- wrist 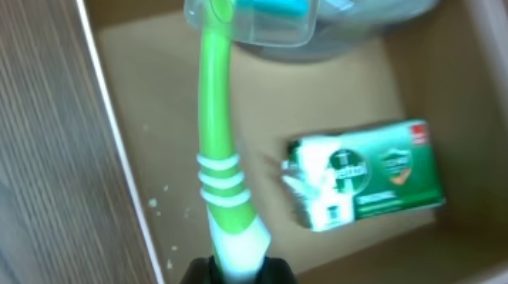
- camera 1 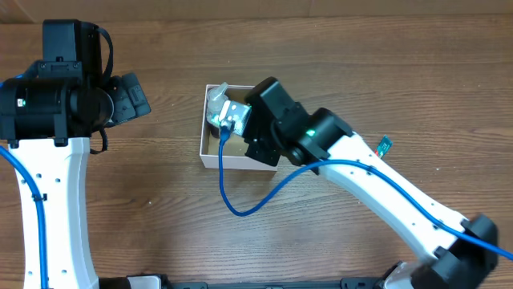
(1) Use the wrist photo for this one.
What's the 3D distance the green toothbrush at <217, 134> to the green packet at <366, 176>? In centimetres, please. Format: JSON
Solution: {"answer_cm": 20.7}
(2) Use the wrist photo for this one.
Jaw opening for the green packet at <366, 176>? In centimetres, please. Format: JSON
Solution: {"answer_cm": 5.3}
